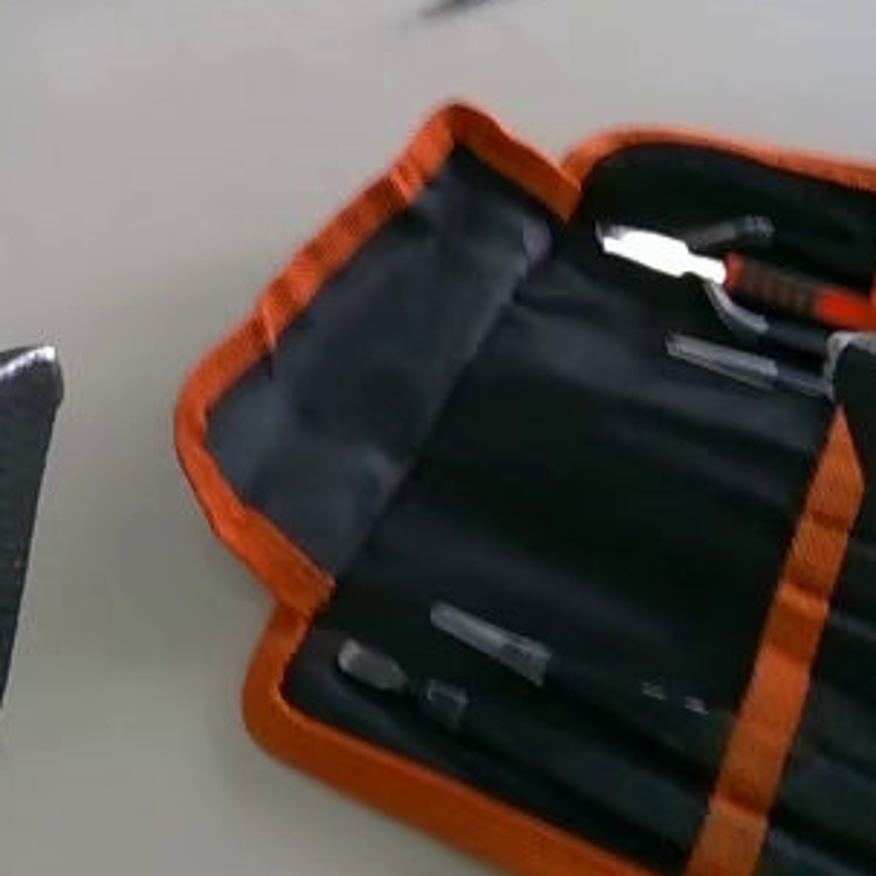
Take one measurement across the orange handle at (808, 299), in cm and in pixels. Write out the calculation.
Real size ≈ 3.5 cm
Endpoints: (728, 275), (874, 320)
Size in the image = √((874 - 728)² + (320 - 275)²) = 153 px
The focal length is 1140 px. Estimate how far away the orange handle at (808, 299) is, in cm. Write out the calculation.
Distance from the camera = focal length · real size / size in the image = 1140 · 3.5 / 153 = 26.1 cm
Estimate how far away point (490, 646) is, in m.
0.23
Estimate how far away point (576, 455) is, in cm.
25.4
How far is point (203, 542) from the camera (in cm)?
23.5
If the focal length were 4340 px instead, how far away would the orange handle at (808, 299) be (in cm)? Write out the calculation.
Distance from the camera = focal length · real size / size in the image = 4340 · 3.5 / 153 = 99.3 cm
